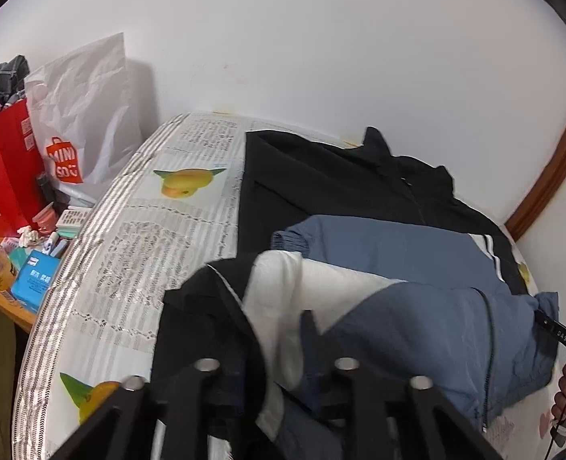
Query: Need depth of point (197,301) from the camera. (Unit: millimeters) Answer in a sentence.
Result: The distance between the camera and point (197,301) comes out to 119 mm.
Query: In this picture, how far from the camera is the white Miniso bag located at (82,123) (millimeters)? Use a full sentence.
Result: From the viewpoint of this photo, the white Miniso bag located at (82,123) is 263 mm away.
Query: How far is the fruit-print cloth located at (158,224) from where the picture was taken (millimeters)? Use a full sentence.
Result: From where the picture was taken, the fruit-print cloth located at (158,224) is about 205 mm away.
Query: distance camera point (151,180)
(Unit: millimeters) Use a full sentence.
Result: The estimated depth of point (151,180) from the camera is 241 mm.
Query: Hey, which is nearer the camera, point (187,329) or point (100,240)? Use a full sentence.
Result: Between point (187,329) and point (100,240), the one that comes first in depth is point (187,329).
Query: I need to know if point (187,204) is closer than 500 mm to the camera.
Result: yep
